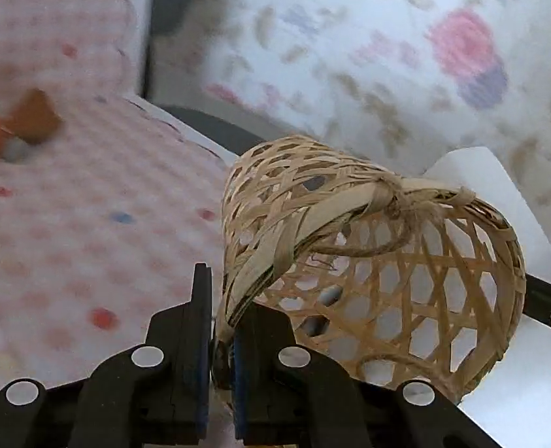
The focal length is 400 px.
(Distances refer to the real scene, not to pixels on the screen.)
Prompt: how far is it point (17,19) to point (382,27)
No need to be exact. Write numbers in words.
Response: fifty-three centimetres

Prompt: depth check: point (130,393) vs point (382,27), which is farther
Response: point (382,27)

Prompt: Is point (396,6) more than 90 centimetres from where the picture was taken?
Response: no

